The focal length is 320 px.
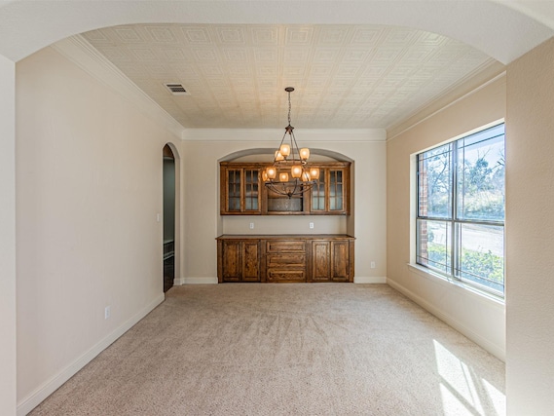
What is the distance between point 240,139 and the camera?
234 inches

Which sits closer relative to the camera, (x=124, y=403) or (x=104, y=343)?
(x=124, y=403)

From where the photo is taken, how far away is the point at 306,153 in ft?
12.6

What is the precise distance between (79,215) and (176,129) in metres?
3.08

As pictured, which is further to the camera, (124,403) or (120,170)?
(120,170)

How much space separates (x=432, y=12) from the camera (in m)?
1.53

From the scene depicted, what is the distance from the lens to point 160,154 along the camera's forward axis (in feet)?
15.5

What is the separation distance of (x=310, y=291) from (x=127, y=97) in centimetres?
391

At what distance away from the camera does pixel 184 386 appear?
100 inches

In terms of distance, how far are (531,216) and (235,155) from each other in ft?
17.0

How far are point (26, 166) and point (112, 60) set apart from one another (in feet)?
4.80

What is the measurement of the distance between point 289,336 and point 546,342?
2461 mm

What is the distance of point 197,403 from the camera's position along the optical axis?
7.60 feet

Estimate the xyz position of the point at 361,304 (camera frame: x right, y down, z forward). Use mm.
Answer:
(1238, 1412, 4686)

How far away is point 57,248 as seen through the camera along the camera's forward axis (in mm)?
2536

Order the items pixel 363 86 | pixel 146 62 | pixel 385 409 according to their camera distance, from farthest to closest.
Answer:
pixel 363 86 → pixel 146 62 → pixel 385 409

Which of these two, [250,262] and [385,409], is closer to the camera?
[385,409]

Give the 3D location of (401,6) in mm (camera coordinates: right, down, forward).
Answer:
(582, -942, 1498)

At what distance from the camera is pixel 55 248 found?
2504mm

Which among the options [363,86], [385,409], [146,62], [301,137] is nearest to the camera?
[385,409]

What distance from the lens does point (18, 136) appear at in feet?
7.06

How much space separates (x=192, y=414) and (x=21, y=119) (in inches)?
92.2

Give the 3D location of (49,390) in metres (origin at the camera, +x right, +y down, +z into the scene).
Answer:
(-1.73, 1.38, 2.42)
